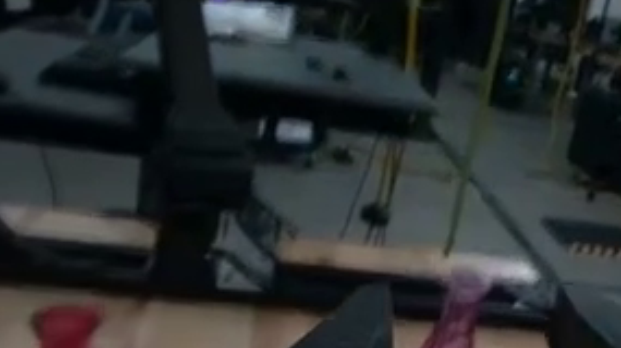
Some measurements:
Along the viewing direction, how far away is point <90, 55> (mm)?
Point <90, 55> is at a depth of 1170 millimetres.
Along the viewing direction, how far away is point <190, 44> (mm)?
Point <190, 44> is at a depth of 648 millimetres.
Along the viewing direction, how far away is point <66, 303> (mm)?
Point <66, 303> is at a depth of 631 millimetres.
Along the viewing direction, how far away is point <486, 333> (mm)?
Point <486, 333> is at a depth of 666 millimetres.
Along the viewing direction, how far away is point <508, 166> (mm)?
Point <508, 166> is at a depth of 4464 millimetres.
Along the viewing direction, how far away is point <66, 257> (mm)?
Point <66, 257> is at a depth of 670 millimetres.
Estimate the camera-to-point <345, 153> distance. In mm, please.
The camera sees point <345, 153> at a depth of 3908 millimetres.
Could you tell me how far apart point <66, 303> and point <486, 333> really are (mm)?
In the real scene, point <66, 303> and point <486, 333> are separated by 380 millimetres, point to point.
